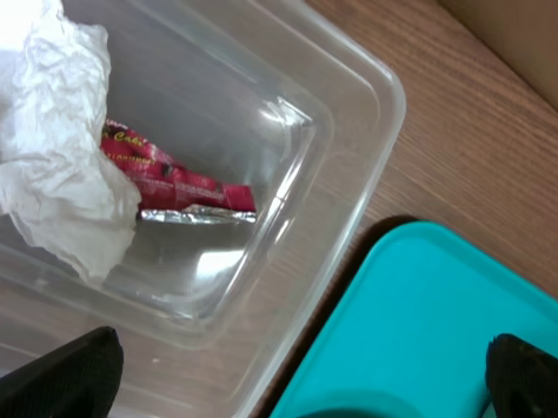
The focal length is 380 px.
Q: How far are the gripper fingertips from the red sauce packet (inches)?
A: 5.8
Q: How far are the gripper fingertips from the teal tray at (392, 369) (inches)?
A: 9.6
